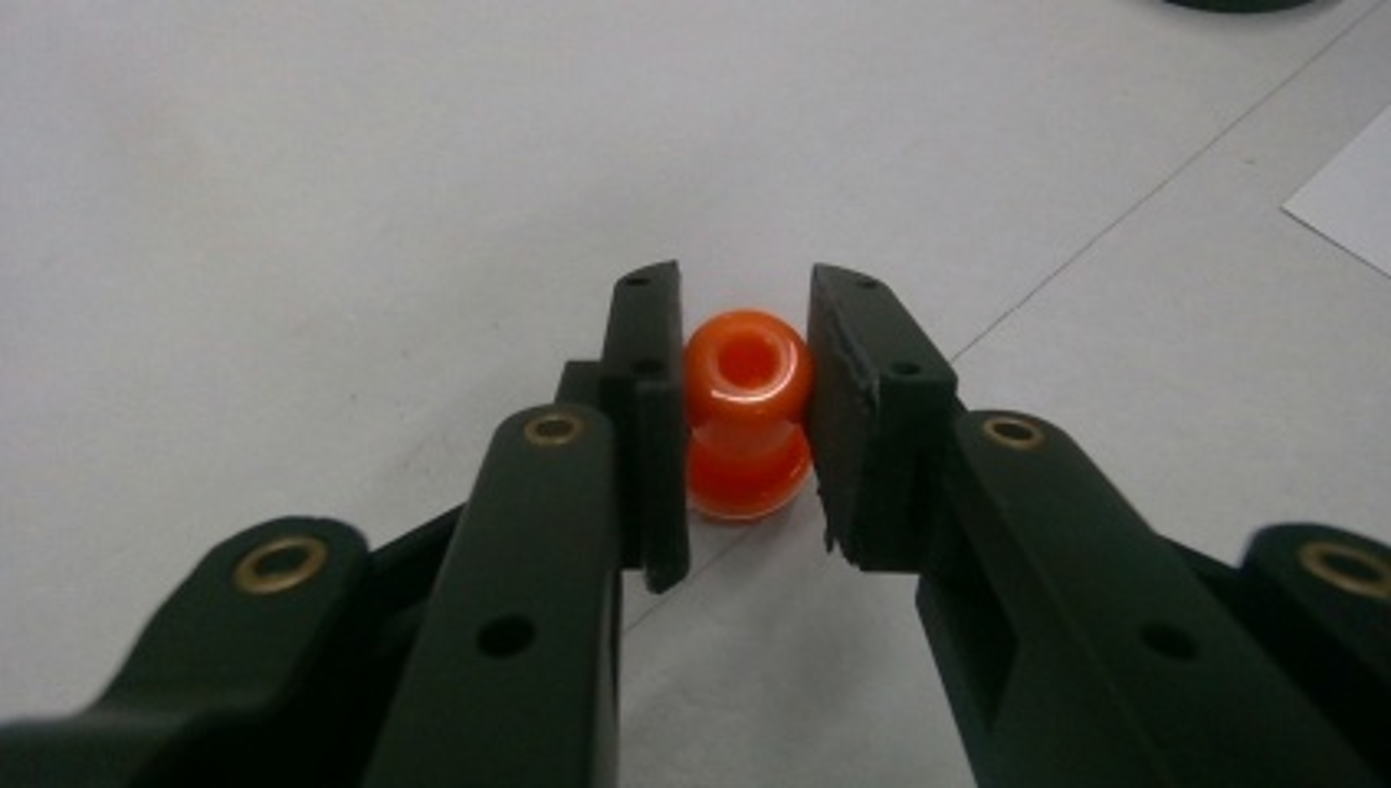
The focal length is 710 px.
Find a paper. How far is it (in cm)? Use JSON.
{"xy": [1340, 205], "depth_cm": 14.3}
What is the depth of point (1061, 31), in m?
0.17
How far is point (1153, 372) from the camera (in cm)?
13.0
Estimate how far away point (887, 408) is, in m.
0.08
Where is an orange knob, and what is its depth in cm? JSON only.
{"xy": [746, 352], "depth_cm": 10.6}
